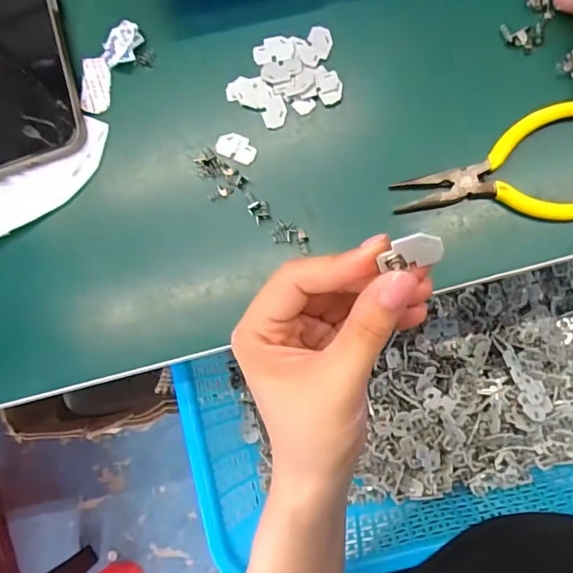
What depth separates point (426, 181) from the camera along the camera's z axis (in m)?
0.300

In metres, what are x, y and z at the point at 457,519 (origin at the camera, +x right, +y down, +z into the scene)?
(0.126, 0.172, 0.357)

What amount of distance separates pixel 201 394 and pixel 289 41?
0.251m

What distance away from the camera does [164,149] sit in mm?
341

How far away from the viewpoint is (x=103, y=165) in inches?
13.78

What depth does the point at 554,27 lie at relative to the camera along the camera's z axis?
303 mm

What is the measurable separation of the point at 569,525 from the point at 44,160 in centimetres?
41.5

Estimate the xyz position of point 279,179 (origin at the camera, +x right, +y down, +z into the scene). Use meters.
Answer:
(-0.004, -0.067, 0.323)

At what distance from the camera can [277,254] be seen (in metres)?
0.316

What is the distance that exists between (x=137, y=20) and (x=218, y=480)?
32.5cm

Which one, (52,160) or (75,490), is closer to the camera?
(52,160)

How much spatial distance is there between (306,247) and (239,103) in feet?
0.339

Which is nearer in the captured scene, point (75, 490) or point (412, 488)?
point (412, 488)

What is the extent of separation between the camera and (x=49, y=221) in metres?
0.354

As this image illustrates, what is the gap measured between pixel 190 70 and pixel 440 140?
0.551 ft

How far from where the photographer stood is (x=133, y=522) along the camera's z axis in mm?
1027

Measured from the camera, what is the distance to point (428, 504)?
0.390 m

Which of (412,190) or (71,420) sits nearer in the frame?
(412,190)

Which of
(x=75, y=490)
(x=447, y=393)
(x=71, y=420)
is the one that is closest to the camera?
(x=447, y=393)

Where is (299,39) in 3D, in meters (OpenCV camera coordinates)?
(0.009, -0.156, 0.331)

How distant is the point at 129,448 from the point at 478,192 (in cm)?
96.0

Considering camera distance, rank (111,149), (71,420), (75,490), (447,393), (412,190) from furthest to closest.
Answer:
(75,490)
(71,420)
(447,393)
(111,149)
(412,190)

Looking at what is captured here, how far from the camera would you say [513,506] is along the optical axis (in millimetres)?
354
